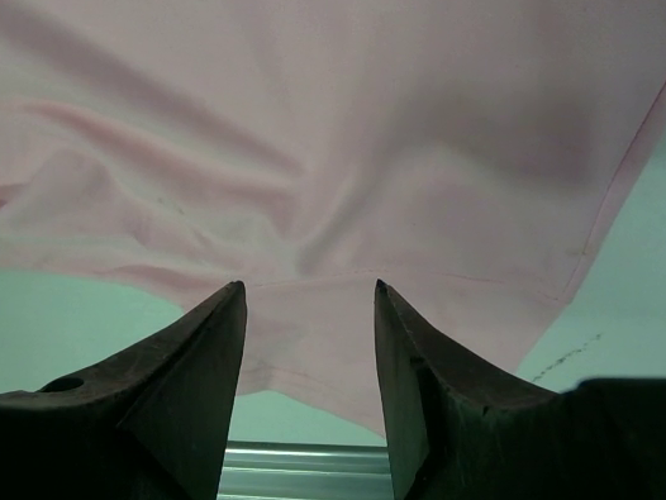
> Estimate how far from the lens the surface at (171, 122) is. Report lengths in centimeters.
21.4cm
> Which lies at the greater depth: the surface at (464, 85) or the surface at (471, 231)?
the surface at (471, 231)
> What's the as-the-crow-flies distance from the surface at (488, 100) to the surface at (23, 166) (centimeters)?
21.5cm
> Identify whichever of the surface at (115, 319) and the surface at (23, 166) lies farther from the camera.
the surface at (115, 319)
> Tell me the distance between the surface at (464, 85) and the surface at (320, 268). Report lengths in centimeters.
10.5cm
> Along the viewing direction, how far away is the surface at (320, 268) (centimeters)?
24.2cm
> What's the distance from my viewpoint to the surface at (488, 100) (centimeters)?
19.1cm
